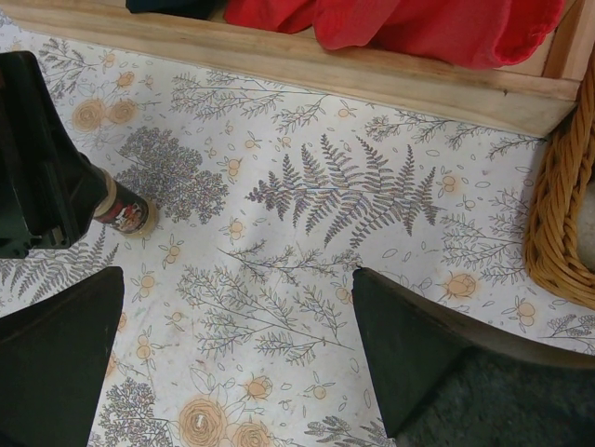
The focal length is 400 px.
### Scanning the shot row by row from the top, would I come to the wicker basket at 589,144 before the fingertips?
Yes.

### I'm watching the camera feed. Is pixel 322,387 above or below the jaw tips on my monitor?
In the photo, pixel 322,387 is below the jaw tips.

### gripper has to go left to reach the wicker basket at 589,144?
No

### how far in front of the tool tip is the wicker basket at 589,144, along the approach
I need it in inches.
4.6 in in the pointing direction.

